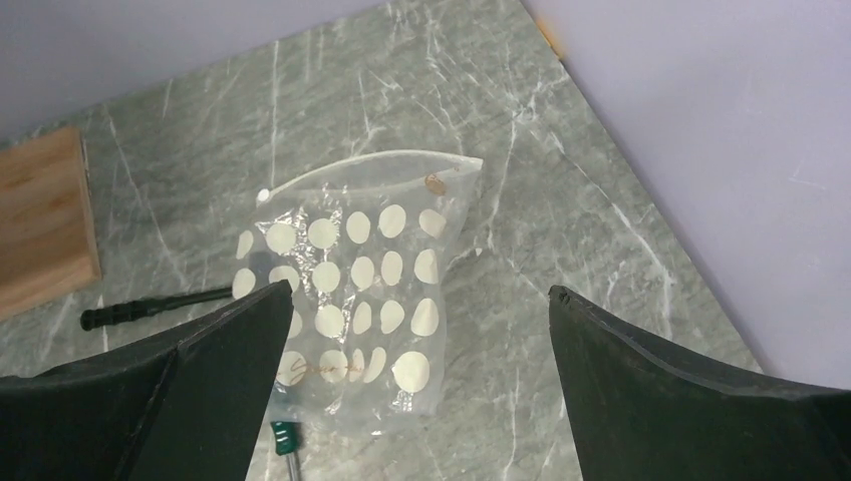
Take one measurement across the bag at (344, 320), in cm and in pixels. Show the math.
Real span ≈ 26.3 cm
Endpoints: (332, 419), (365, 155)
Apparent span = sqrt((365 - 332)^2 + (419 - 155)^2) = 266 px
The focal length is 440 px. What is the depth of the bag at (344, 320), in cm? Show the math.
Distance from the camera = focal length * real span / apparent span = 440 * 26.3 / 266 = 43.5 cm
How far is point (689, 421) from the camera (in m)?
0.066
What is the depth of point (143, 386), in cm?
7.5
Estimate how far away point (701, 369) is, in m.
0.078
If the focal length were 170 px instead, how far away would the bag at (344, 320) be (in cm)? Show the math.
Distance from the camera = focal length * real span / apparent span = 170 * 26.3 / 266 = 16.8 cm
